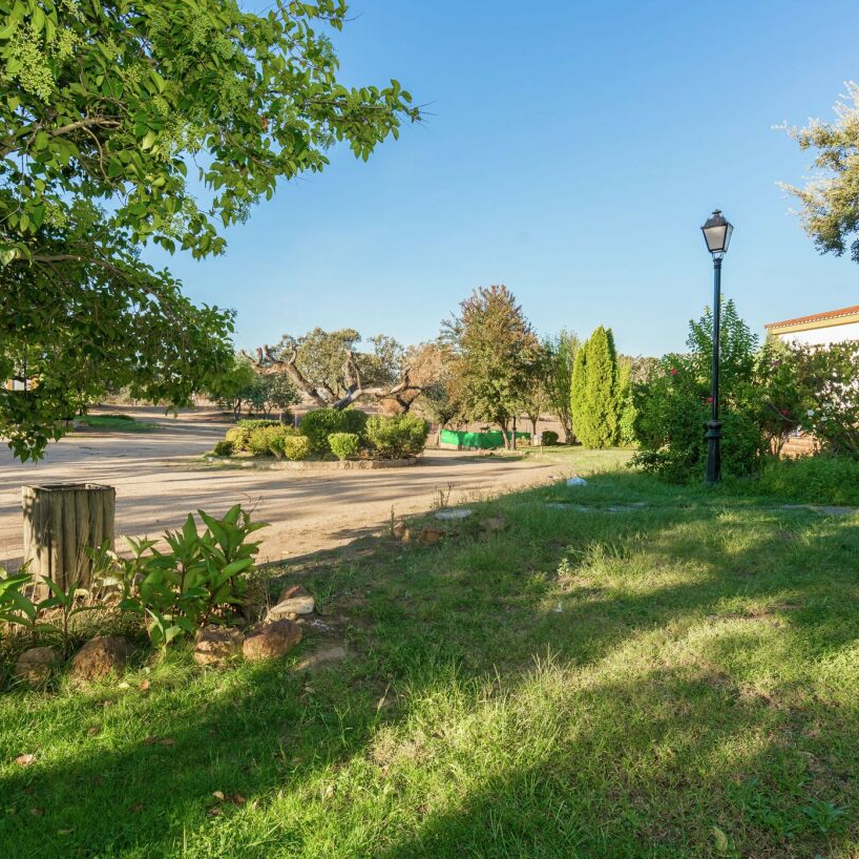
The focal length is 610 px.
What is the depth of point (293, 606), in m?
4.117
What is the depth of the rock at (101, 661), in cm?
341.2
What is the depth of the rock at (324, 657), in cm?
356.8
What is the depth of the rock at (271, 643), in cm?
357.8
